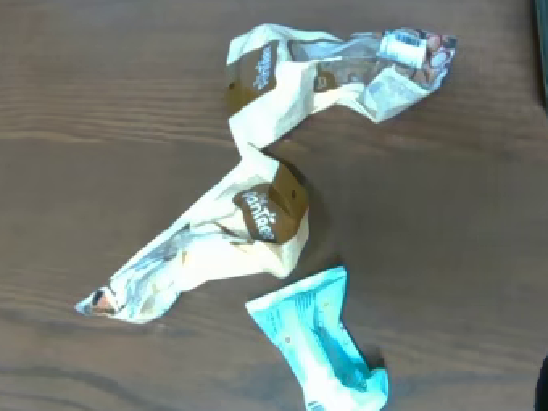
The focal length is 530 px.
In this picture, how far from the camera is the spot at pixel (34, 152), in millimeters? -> Somewhere near 554 mm.
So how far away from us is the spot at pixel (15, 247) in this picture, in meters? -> I'd estimate 0.514 m.
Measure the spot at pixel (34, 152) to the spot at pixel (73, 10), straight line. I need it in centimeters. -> Estimated: 19.7 cm.
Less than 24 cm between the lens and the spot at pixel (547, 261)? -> no
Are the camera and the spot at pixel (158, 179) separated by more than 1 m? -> no
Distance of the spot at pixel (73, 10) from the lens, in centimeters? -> Maybe 62.4 cm.
